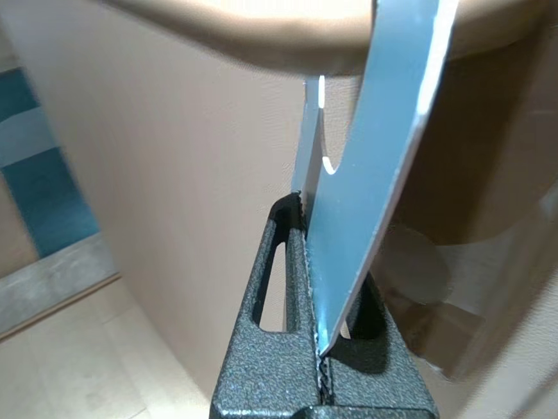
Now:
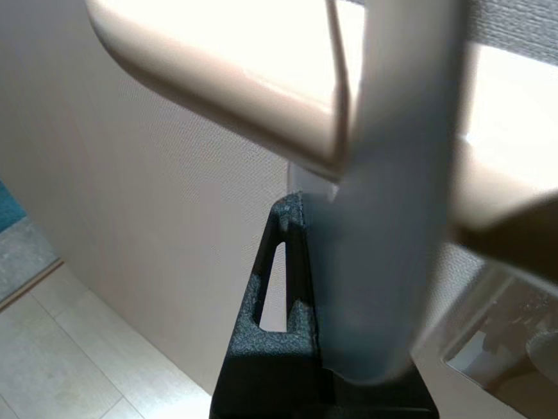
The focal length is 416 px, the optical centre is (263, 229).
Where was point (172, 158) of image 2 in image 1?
[181, 141]
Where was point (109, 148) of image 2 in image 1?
[146, 140]
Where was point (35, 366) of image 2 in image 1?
[76, 364]
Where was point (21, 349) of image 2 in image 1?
[68, 347]
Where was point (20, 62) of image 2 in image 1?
[97, 72]
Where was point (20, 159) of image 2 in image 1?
[94, 164]
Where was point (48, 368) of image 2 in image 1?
[87, 368]
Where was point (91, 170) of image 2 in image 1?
[136, 165]
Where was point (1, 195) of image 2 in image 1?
[84, 212]
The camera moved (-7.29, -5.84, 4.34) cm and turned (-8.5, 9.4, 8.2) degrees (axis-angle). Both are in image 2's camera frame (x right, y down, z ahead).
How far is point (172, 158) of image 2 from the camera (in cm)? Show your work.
Match in image 1: (181, 141)
Lens distortion: small
With the camera's turn undone = (181, 141) rotated by (8.5, -9.4, -8.2) degrees = (84, 87)
Disparity in x = 84 - 172 = -88 px
Pixels from centre = 84 - 263 = -179 px
Depth = (focal length * move right - pixels from centre * move ahead) / disparity = (416 * (-7.29) - (-179) * 4.34) / (-88) = (-3032.64 - (-776.86)) / (-88) = -2255.78 / (-88) = 25.6 cm
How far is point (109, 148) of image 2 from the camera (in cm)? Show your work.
Match in image 1: (146, 140)
Lens distortion: small
With the camera's turn undone = (146, 140) rotated by (8.5, -9.4, -8.2) degrees = (43, 90)
Disparity in x = 43 - 109 = -66 px
Pixels from centre = 43 - 263 = -220 px
Depth = (focal length * move right - pixels from centre * move ahead) / disparity = (416 * (-7.29) - (-220) * 4.34) / (-66) = (-3032.64 - (-954.8)) / (-66) = -2077.84 / (-66) = 31.5 cm
